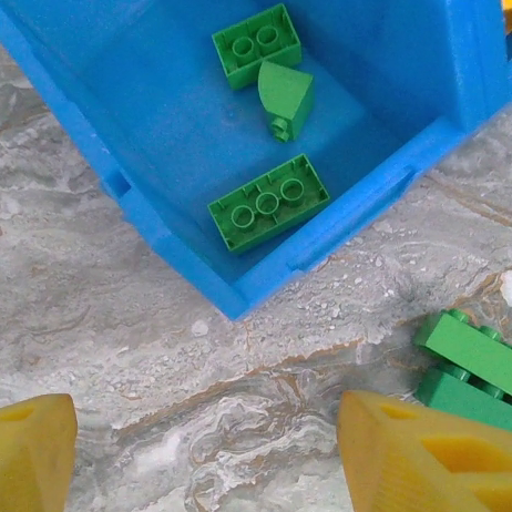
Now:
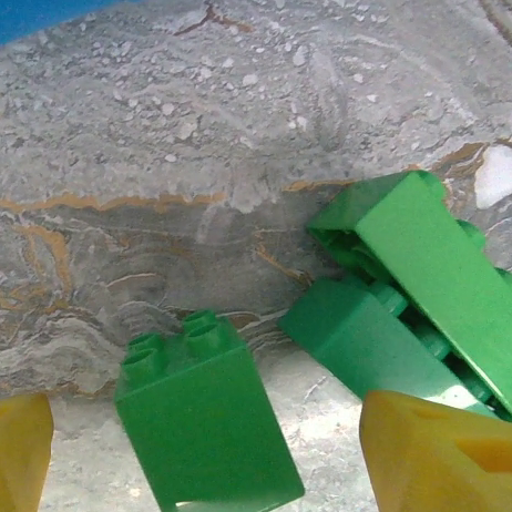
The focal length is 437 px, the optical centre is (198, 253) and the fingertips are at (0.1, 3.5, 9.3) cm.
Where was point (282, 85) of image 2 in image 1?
[374, 278]
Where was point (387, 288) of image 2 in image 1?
[456, 368]
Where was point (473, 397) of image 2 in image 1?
out of view
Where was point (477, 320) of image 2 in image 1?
[508, 374]
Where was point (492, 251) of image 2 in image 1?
out of view
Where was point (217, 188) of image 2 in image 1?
[359, 335]
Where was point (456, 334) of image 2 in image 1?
[500, 383]
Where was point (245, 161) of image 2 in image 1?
[368, 319]
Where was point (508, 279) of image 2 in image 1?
out of view
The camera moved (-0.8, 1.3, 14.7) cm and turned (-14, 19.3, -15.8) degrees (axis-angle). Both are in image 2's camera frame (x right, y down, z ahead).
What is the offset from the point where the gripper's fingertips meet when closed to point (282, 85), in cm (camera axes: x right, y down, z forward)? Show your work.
Match in image 1: (374, 278)
Lens distortion: small
With the camera's turn undone = (374, 278) rotated by (14, -19.3, 15.8) degrees = (222, 197)
Parallax in y = 197 - 85 = 112 px
Pixels from centre = 197 - 253 = -56 px
Depth = (focal length · move down - pixels from centre · move ahead) / parallax = (437 · 1.3 - (-56) · 14.7) / 112 = (568.1 - (-823.2)) / 112 = 1391.3 / 112 = 12.4 cm
Right of the camera = (x - centre x) · depth / focal length = (282 - 198) · 12.4 / 437 = 2.4 cm
Down from the camera = (y - centre y) · depth / focal length = (85 - 253) · 12.4 / 437 = -4.8 cm
Offset = (right, down, depth) - fingertips = (2.4, -4.8, 12.4) - (0.1, 3.5, 9.3) = (2.3, -8.3, 3.1) cm
Between the fingers? no
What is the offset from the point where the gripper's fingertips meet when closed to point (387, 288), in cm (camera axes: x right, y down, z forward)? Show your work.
Match in image 1: (456, 368)
Lens distortion: small
With the camera's turn undone = (456, 368) rotated by (14, -19.3, 15.8) degrees = (259, 290)
Parallax in x = 259 - 387 = -128 px
Pixels from centre = 259 - 198 = 61 px
Depth = (focal length · move right - pixels from centre · move ahead) / parallax = (437 · (-0.8) - 61 · 14.7) / (-128) = (-349.6 - 896.7) / (-128) = -1246.3 / (-128) = 9.7 cm
Right of the camera = (x - centre x) · depth / focal length = (387 - 198) · 9.7 / 437 = 4.2 cm
Down from the camera = (y - centre y) · depth / focal length = (288 - 253) · 9.7 / 437 = 0.8 cm
Offset = (right, down, depth) - fingertips = (4.2, 0.8, 9.7) - (0.1, 3.5, 9.3) = (4.1, -2.7, 0.4) cm
Between the fingers? no
